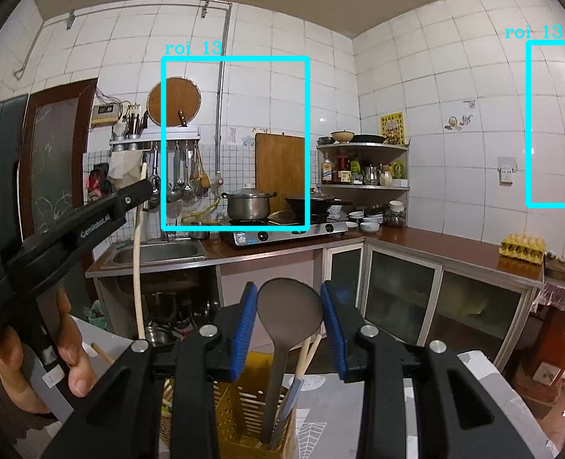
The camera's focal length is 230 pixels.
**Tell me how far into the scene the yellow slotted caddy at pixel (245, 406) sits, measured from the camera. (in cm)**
The depth is 20.4 cm.

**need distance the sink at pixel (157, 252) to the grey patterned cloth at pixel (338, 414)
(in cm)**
~111.7 cm

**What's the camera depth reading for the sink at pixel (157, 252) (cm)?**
It's 108.8 cm away.

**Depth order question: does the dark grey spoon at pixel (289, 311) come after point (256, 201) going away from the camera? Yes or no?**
no

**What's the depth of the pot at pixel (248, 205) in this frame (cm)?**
I'd estimate 123.7 cm.

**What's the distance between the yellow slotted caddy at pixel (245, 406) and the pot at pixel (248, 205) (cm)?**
It's about 109.2 cm.

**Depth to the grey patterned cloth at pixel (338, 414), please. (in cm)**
25.3 cm, roughly.

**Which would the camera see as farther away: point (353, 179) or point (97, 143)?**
Point (353, 179) is the more distant one.

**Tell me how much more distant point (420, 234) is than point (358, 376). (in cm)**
I'd say 137.9 cm.

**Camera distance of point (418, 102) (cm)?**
142.0 cm or so.

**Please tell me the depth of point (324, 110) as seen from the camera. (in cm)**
About 181.4 cm.

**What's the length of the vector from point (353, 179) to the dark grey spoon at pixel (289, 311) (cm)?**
~176.6 cm

